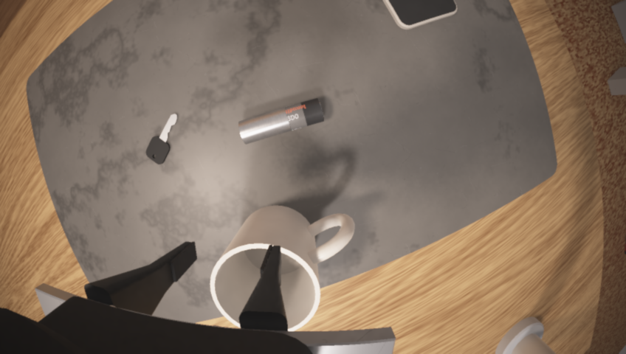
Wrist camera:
What forward advance puts the fingertips level with the key near (161, 143)? Roughly is fine. Tell me briefly.
Answer: 11 cm along the approach axis.
What forward advance puts the fingertips level with the mug near (294, 275)? Roughly is fine. Tell me briefly.
Answer: 10 cm along the approach axis.
What forward advance puts the fingertips level with the battery near (280, 121)? Roughly is fine. Tell me briefly.
Answer: 9 cm along the approach axis.
What forward advance puts the fingertips level with the spot at (240, 59)? Roughly is fine. Tell me briefly.
Answer: 11 cm along the approach axis.
